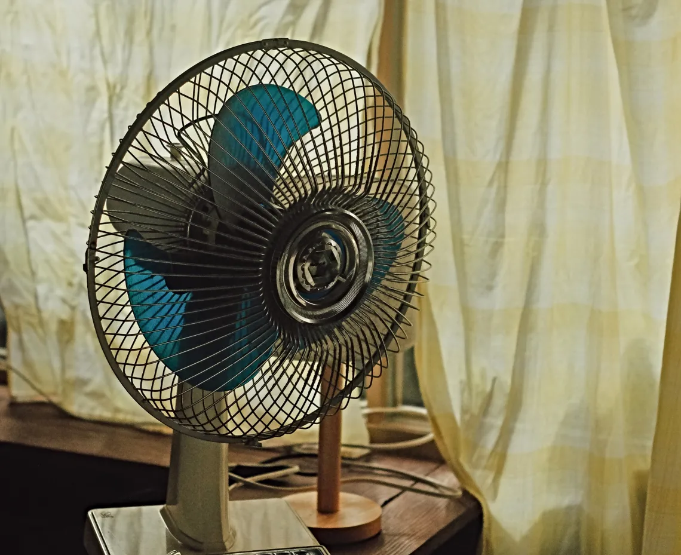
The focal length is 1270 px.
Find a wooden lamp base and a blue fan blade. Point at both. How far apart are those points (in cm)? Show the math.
Wooden lamp base: pixel (328, 496), depth ≈ 137.7 cm
Blue fan blade: pixel (194, 324), depth ≈ 105.7 cm
Gap in the image plane ≈ 22.6 cm
Depth gap = 137.7 - 105.7 = 32.0 cm
Distance = √(gap in the image plane² + depth gap²) = √(22.6² + 32.0²) = 39.2 cm
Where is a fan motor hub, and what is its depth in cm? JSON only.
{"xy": [324, 267], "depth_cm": 110.6}
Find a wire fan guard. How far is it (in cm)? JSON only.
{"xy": [260, 241], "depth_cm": 107.1}
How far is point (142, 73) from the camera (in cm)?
162.6
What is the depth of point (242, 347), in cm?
109.4
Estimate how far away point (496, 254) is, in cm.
144.7
